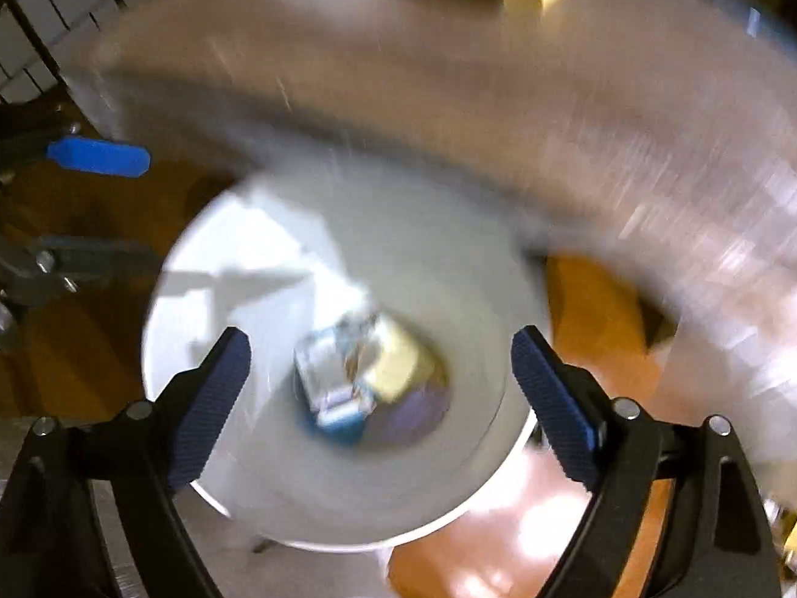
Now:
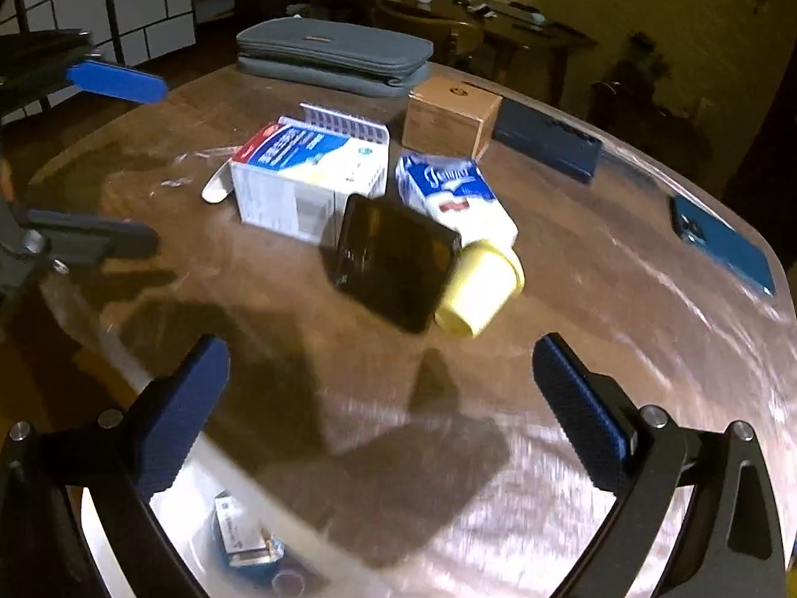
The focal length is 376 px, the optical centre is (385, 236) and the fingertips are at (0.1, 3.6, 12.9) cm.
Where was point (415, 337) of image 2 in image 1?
[491, 14]
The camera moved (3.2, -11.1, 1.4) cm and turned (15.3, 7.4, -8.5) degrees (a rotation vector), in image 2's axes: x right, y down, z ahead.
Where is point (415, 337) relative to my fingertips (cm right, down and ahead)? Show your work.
Match in image 1: (491, 14)
Lens distortion: too large to triangulate
Depth by eye: about 18.5 cm
Right of the camera = (x - centre x) * depth / focal length = (415 - 385) * 18.5 / 376 = 1.5 cm
Down from the camera = (y - centre y) * depth / focal length = (337 - 236) * 18.5 / 376 = 5.0 cm
Offset = (right, down, depth) - fingertips = (1.5, 5.0, 18.5) - (0.1, 3.6, 12.9) = (1.4, 1.4, 5.6) cm
Between the fingers? no
